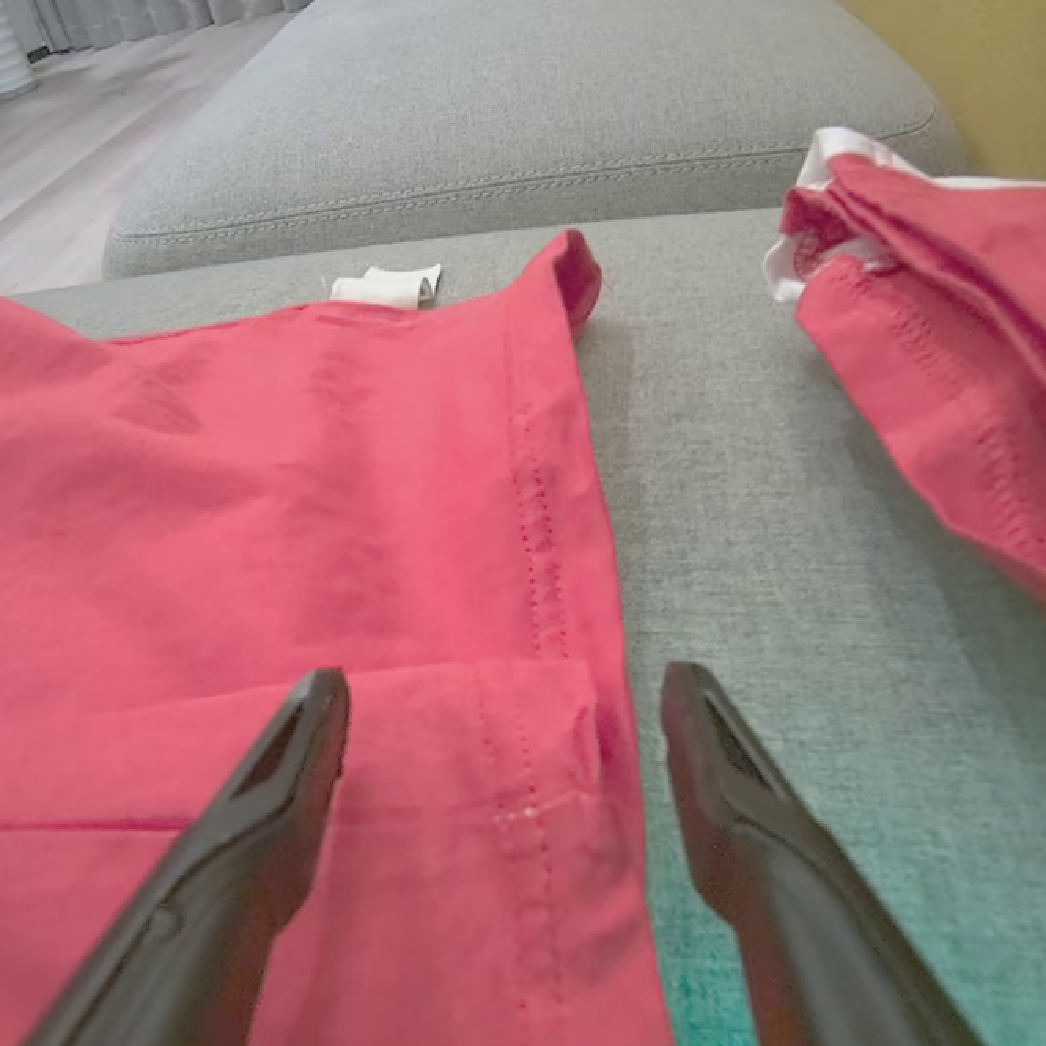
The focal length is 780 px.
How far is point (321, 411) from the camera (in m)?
0.18
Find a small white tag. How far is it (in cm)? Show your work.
Location: (386, 283)
Endpoints: (329, 291), (437, 286)
Apparent span = √((437 − 329)² + (291 − 286)²) = 108 px
Physical span ≈ 3.3 cm
Depth = focal length × physical span ÷ apparent span = 780 × 3.3 ÷ 108 = 23.8 cm
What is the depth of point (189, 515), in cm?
15.4
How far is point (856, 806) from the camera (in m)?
0.11
